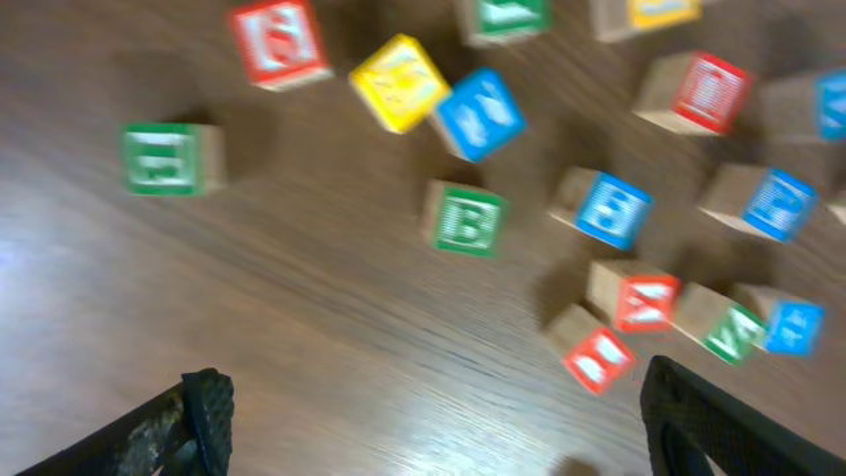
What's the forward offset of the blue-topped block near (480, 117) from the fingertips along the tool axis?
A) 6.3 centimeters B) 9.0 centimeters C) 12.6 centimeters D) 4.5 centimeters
C) 12.6 centimeters

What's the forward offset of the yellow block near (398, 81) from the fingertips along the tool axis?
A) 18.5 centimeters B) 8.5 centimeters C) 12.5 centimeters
C) 12.5 centimeters

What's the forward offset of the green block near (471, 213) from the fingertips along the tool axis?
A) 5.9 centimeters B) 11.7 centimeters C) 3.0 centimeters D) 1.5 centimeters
B) 11.7 centimeters

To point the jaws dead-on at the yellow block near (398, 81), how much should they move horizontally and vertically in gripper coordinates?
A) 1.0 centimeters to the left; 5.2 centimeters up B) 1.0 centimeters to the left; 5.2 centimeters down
A) 1.0 centimeters to the left; 5.2 centimeters up

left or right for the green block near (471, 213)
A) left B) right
B) right

